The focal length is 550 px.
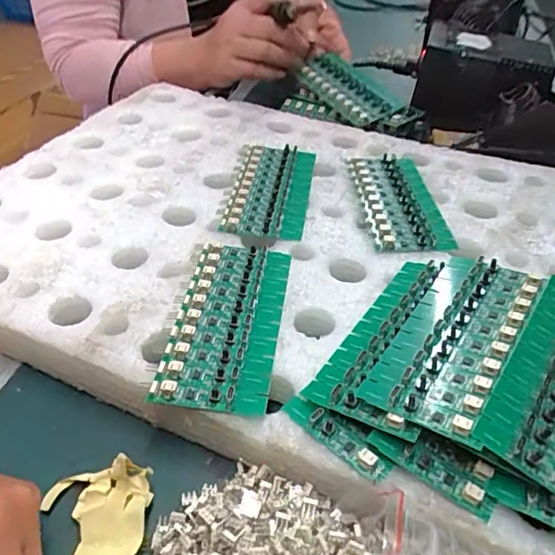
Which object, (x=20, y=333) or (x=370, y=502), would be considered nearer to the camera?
(x=370, y=502)

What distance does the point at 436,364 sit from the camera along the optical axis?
28.3 centimetres

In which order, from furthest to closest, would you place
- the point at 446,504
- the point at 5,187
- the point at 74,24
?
the point at 74,24 > the point at 5,187 > the point at 446,504

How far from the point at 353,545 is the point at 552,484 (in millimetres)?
91

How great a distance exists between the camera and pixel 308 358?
1.047 ft

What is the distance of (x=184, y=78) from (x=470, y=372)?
56.3cm

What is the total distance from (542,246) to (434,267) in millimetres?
107

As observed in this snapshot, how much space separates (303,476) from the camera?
27.9cm

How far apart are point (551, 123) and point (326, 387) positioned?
41.2 centimetres

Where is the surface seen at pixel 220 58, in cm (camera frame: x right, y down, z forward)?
(-6.6, -25.2, 63.6)

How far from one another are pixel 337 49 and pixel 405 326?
487 millimetres

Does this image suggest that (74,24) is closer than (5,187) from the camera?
No

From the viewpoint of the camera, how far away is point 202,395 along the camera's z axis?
0.293m

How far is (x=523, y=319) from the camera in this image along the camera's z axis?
0.303 m

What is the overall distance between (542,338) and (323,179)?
0.797ft

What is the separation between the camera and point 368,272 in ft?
1.266

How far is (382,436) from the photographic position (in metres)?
0.267

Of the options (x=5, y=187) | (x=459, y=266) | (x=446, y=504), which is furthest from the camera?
(x=5, y=187)

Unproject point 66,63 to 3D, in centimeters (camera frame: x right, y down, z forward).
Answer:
(-28.5, -28.9, 74.6)

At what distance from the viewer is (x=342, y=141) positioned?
1.795 ft

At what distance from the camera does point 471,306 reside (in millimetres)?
318

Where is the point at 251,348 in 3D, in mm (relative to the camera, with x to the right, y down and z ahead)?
(-15, 41, 321)
